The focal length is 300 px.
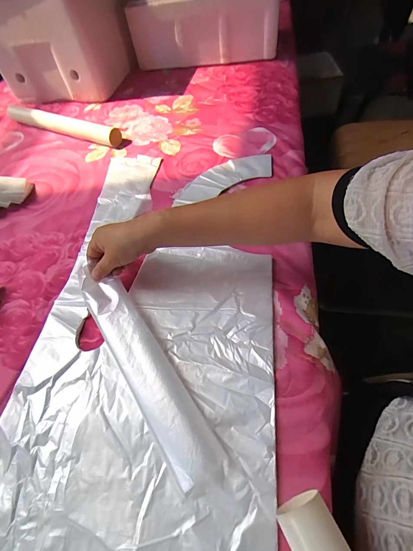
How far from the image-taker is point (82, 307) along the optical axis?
16.14 inches

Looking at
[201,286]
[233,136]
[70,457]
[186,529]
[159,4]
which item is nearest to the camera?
[186,529]

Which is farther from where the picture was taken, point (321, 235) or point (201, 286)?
point (201, 286)

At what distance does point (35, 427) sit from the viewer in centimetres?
32.7

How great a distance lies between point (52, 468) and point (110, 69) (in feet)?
2.850

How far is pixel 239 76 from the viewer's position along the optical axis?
2.504ft

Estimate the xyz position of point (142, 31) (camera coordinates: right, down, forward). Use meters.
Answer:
(-0.167, -0.637, 0.772)

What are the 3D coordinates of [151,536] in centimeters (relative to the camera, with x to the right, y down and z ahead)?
(-4.9, 23.6, 26.7)

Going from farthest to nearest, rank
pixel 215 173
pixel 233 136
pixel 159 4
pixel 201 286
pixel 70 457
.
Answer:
pixel 159 4 → pixel 233 136 → pixel 215 173 → pixel 201 286 → pixel 70 457

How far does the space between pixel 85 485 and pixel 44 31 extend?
2.833 feet

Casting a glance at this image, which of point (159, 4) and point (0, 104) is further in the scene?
point (0, 104)

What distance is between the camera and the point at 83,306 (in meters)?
0.410

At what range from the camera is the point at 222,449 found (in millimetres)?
299

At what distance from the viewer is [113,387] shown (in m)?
0.346

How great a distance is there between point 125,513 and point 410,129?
108.1 centimetres

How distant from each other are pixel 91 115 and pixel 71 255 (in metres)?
0.444

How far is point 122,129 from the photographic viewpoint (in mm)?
672

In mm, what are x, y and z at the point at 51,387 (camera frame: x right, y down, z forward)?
(-184, 133, 351)

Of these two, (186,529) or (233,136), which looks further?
(233,136)

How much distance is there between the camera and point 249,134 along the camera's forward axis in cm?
60.9

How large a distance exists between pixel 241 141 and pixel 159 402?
0.515 m

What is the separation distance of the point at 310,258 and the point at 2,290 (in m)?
0.462

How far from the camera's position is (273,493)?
27.4cm
